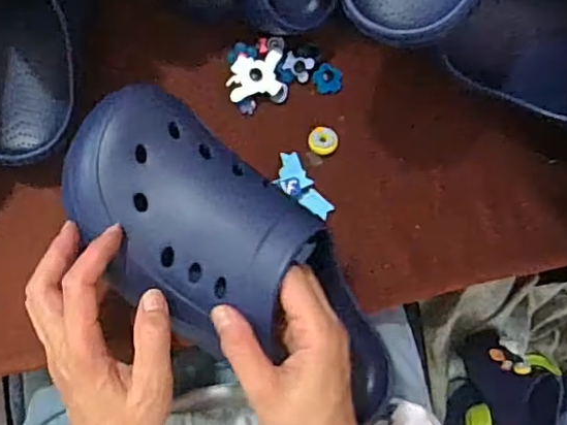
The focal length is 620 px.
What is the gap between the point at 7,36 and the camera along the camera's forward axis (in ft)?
1.50

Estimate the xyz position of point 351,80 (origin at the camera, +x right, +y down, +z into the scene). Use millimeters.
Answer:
(59, -115, 545)

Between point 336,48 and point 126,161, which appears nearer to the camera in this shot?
point 126,161

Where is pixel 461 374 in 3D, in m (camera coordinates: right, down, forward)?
(0.303, 0.278, 1.077)

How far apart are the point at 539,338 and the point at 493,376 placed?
17.1cm

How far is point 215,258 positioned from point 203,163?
0.209ft

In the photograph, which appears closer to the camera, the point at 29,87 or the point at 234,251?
the point at 234,251

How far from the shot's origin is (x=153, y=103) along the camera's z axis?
406 millimetres

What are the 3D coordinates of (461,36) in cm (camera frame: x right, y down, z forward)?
(14.9, -14.8, 53.0)

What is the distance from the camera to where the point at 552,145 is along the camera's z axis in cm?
52.3

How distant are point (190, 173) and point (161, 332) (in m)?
0.10

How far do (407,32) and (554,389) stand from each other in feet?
2.60

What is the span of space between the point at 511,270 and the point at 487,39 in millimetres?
200

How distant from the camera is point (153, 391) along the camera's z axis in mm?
349

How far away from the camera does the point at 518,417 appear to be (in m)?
0.93

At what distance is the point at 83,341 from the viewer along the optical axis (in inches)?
13.85

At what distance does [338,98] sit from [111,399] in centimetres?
31.7

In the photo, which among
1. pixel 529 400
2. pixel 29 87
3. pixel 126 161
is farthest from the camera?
pixel 529 400

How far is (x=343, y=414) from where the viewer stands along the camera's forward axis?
365 mm

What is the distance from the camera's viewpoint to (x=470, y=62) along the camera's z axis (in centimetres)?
53.5

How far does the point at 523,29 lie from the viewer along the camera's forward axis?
0.50 m

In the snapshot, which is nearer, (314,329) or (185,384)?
(314,329)

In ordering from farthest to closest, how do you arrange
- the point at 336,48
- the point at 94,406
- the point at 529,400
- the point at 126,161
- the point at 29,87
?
the point at 529,400 > the point at 336,48 > the point at 29,87 > the point at 126,161 > the point at 94,406
